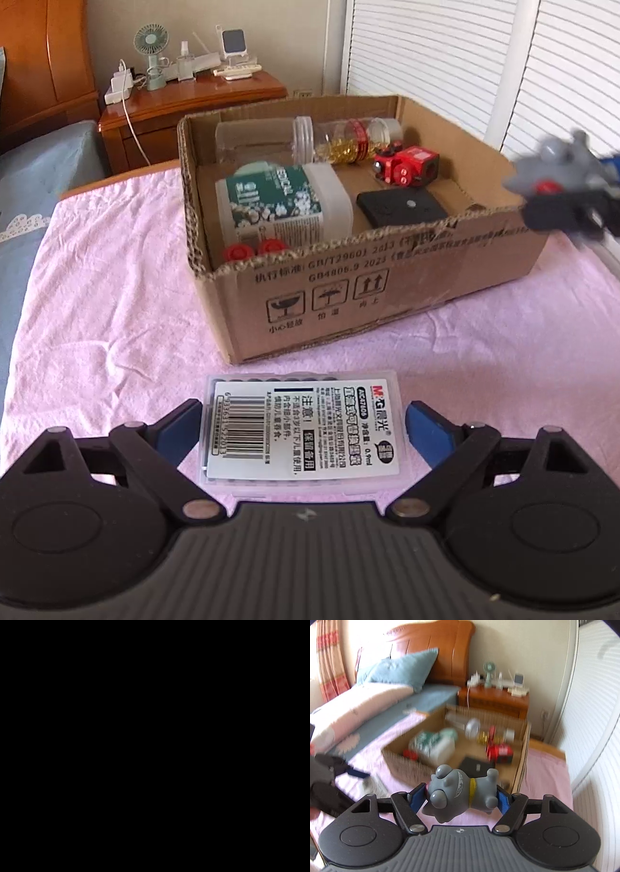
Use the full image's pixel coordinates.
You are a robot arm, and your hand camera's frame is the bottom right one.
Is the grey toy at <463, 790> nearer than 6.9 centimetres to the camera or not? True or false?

False

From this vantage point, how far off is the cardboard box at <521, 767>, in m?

Approximately 0.224 metres

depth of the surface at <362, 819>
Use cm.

Approximately 5.3 centimetres

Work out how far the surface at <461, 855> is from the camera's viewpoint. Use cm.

Approximately 4.2 centimetres

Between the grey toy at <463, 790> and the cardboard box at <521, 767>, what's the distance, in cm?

Approximately 15.1 centimetres

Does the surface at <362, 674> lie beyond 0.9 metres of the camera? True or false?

True

